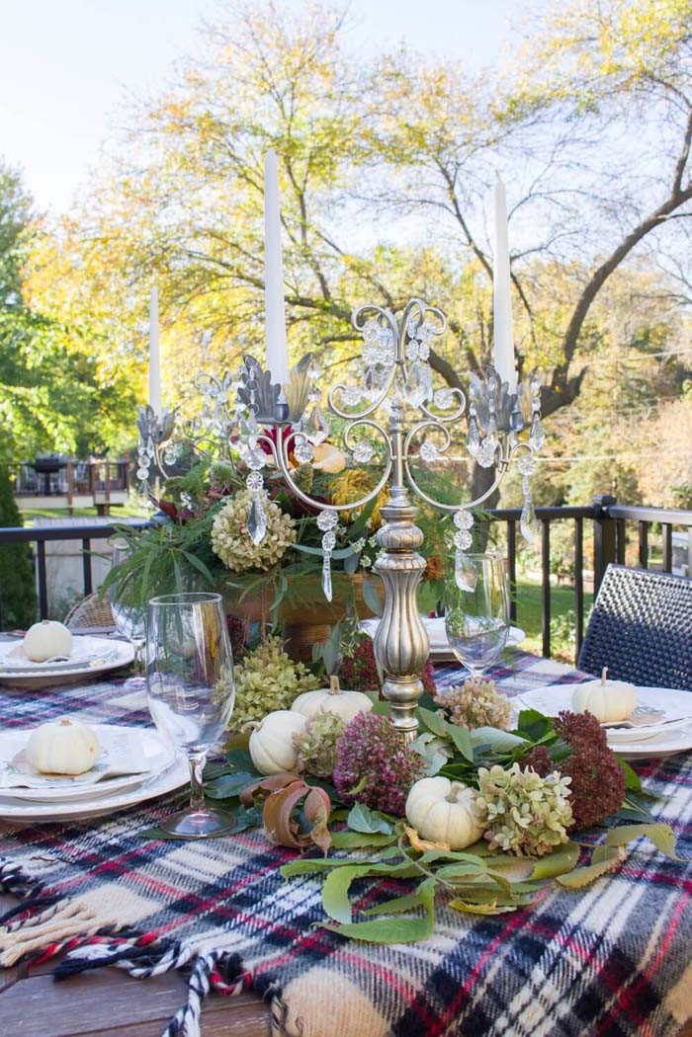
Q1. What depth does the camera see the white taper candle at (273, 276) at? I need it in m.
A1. 1.3

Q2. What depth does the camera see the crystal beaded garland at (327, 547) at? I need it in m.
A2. 1.3

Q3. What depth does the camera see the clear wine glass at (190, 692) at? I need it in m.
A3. 1.3

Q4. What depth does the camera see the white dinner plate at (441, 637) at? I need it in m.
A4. 2.1

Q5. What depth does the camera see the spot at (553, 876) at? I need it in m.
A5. 1.2

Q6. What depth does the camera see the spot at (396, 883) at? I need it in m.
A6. 1.2

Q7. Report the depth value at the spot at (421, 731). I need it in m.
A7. 1.4

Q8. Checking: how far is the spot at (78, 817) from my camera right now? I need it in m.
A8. 1.3

